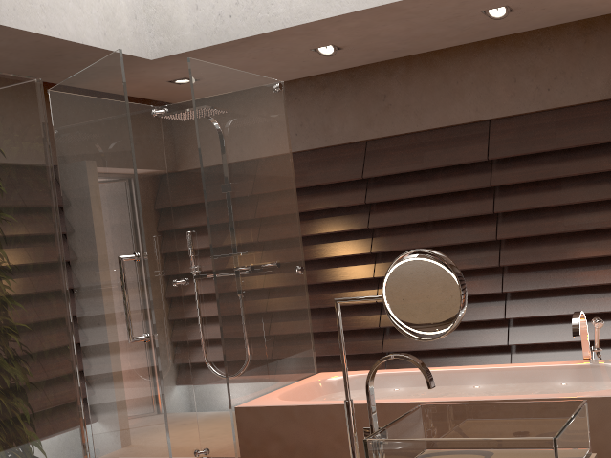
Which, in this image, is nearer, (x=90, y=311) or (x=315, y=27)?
(x=90, y=311)

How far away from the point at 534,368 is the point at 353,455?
2671 mm

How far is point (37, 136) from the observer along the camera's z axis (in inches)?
101

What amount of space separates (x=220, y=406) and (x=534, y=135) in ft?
9.23

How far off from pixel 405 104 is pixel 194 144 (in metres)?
1.80

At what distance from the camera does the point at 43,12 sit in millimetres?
4668

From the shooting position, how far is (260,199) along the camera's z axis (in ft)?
15.1

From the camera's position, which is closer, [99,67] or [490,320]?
[99,67]

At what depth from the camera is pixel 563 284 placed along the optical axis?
571 centimetres

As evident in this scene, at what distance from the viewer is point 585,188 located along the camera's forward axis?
5.66 meters

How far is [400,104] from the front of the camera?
20.7ft

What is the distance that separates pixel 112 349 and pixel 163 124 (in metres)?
1.68

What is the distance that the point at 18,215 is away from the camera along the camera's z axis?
8.05ft

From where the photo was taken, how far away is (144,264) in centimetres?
387

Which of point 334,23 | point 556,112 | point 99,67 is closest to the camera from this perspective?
point 99,67

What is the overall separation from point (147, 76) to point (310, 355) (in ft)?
7.48

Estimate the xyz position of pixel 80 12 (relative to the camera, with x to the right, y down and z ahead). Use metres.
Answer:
(-1.24, -1.20, 4.92)

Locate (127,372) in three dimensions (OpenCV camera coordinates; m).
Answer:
(-0.85, 0.69, 4.12)

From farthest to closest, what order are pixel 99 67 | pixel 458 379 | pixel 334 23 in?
pixel 334 23
pixel 458 379
pixel 99 67

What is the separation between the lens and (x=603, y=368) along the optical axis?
4040 mm

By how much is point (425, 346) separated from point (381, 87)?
197cm

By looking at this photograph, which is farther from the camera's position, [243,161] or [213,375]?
[213,375]

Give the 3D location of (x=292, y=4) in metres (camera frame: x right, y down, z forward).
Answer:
(-0.07, -1.28, 4.94)
